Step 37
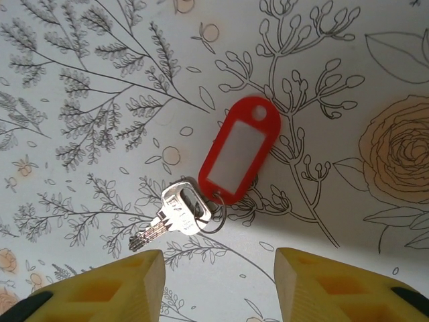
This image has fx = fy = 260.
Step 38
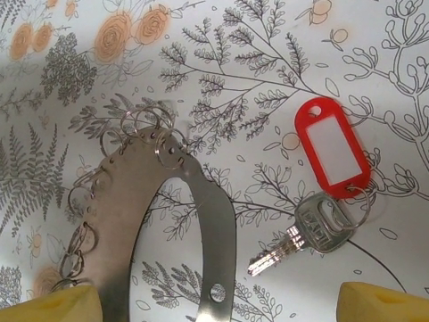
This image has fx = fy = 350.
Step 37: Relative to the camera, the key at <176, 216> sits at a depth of 124 millimeters.
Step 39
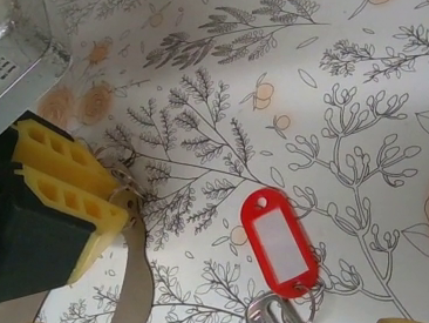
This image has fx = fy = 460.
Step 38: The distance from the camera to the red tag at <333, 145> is 154 millimeters.
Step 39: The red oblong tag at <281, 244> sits 190 millimeters from the camera.
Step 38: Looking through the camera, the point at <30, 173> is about 290 millimeters away.
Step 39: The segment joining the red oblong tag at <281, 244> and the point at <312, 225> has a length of 15 millimeters.
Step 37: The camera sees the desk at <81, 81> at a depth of 128 millimeters.
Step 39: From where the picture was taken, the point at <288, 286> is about 184 millimeters away.
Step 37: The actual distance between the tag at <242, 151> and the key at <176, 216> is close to 44 millimeters.
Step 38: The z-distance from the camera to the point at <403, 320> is 68 millimeters.
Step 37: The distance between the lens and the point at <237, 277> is 122 millimeters.
